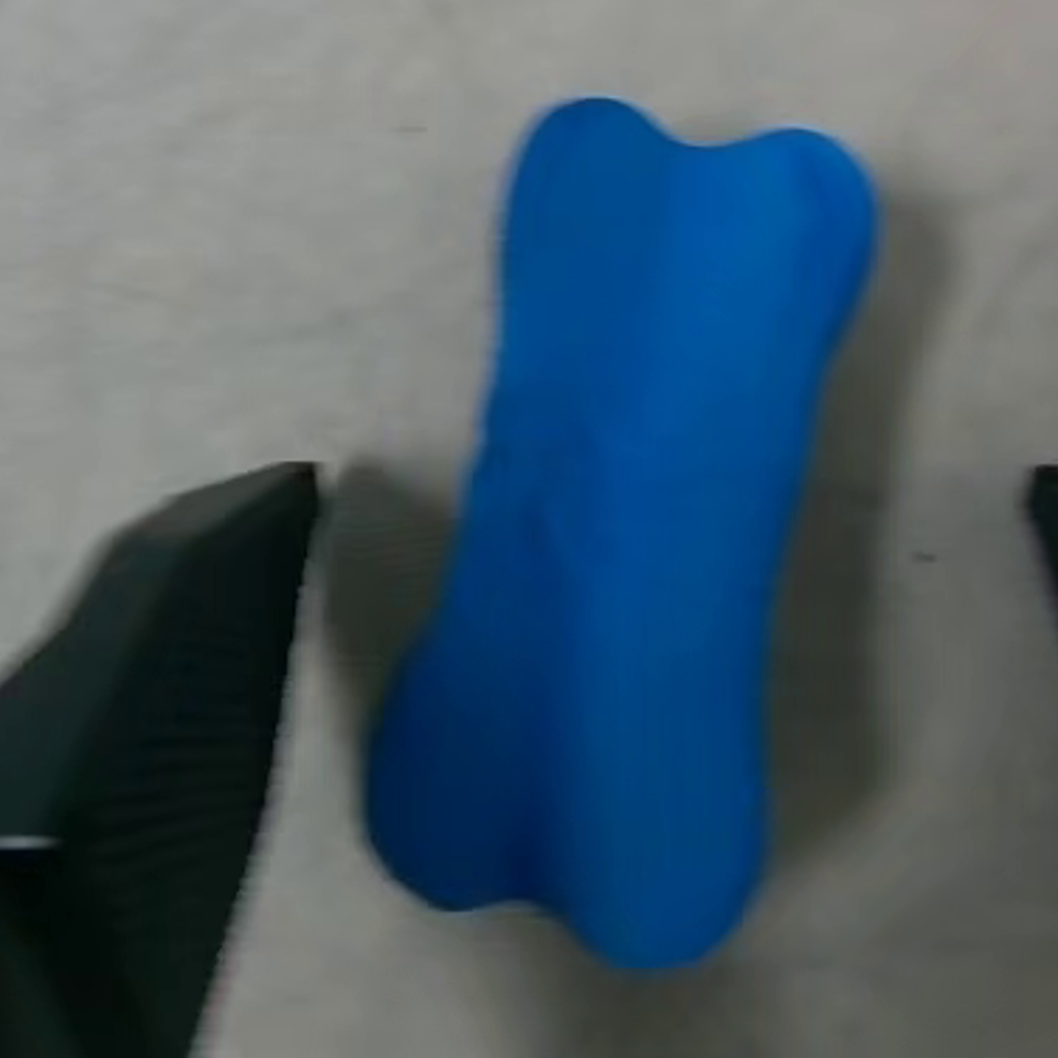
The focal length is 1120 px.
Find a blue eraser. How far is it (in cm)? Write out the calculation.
Pixel: (566, 749)
Edges: (548, 909), (685, 144)
Apparent span = sqrt((685 - 548)**2 + (909 - 144)**2) = 777 px
Real span ~ 6.4 cm
Depth = focal length * real span / apparent span = 1120 * 6.4 / 777 = 9.2 cm
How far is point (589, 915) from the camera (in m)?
0.08
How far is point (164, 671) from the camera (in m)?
0.07
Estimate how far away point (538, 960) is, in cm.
9.3
